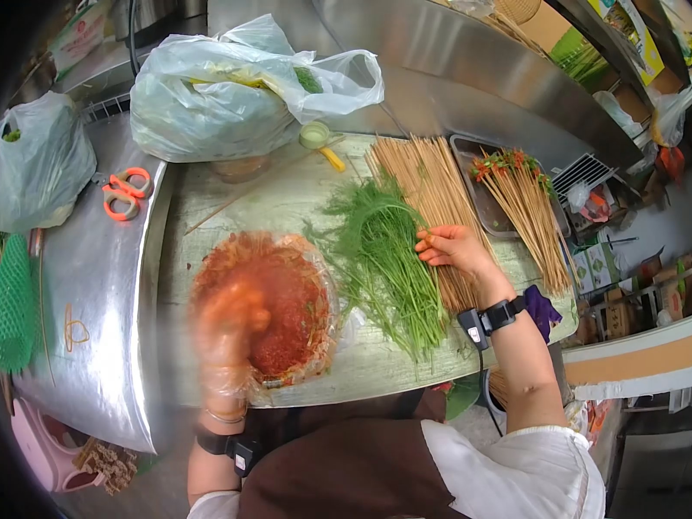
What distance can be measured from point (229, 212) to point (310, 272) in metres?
0.200

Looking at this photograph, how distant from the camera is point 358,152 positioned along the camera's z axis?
540mm

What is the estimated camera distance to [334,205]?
0.479 meters

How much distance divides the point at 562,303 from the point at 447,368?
1.365 feet

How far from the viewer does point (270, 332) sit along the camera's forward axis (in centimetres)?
35.6

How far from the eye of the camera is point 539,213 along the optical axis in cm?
49.8

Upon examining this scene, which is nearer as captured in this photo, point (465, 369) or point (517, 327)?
point (517, 327)

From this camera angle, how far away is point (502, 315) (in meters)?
0.322

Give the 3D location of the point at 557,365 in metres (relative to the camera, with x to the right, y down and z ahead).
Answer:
(1.124, 0.583, 0.999)

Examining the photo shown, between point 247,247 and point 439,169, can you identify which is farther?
point 439,169

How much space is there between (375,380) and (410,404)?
0.082 meters

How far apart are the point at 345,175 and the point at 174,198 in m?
0.342

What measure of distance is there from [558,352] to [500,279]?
1.240m

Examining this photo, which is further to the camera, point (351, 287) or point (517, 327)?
point (351, 287)

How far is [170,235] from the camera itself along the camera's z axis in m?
0.399

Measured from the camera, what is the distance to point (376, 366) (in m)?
0.397

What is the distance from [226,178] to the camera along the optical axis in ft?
1.462

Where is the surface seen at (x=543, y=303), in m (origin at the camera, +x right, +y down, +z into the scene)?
(0.433, 0.099, 0.462)

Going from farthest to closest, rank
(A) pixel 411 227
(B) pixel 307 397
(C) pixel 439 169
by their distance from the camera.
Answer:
(C) pixel 439 169, (A) pixel 411 227, (B) pixel 307 397

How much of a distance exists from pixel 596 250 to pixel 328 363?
2.256m

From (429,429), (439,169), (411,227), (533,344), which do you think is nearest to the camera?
(429,429)

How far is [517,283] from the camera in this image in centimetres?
51.5

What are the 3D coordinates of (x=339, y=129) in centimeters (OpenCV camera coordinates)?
(-2.1, -29.3, 55.0)
